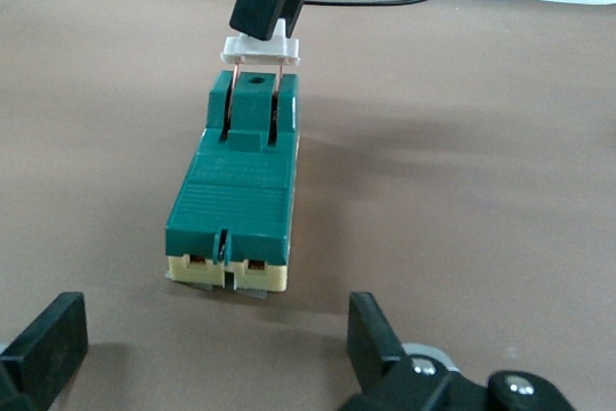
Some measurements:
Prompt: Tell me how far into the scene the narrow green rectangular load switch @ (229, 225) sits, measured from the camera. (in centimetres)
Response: 15.6cm

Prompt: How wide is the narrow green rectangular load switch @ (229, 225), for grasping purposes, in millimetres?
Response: 43mm

